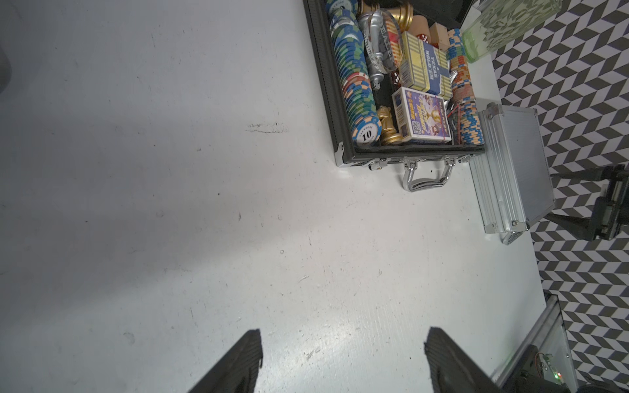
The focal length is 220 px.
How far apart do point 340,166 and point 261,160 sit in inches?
3.62

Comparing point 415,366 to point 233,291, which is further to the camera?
point 415,366

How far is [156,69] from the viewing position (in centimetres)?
17.1

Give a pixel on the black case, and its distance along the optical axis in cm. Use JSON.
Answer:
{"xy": [330, 85], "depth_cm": 24.1}

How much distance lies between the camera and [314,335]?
20.9 centimetres

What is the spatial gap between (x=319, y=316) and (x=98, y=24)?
0.910 ft

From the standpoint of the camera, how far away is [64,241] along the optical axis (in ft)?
0.434

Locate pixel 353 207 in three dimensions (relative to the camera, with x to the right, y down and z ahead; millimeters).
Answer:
(37, 4, 258)

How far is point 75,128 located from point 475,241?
526 mm

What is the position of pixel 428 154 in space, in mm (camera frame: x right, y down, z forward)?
(142, -62, 296)

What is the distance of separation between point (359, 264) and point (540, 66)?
0.677 meters

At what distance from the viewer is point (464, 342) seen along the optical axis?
0.339m

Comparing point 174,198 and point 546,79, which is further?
point 546,79

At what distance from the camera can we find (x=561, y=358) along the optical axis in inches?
21.47

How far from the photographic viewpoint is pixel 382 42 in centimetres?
27.2

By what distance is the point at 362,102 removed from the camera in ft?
0.780

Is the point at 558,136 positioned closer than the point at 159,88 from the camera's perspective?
No

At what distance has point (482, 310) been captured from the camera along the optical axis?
383 millimetres
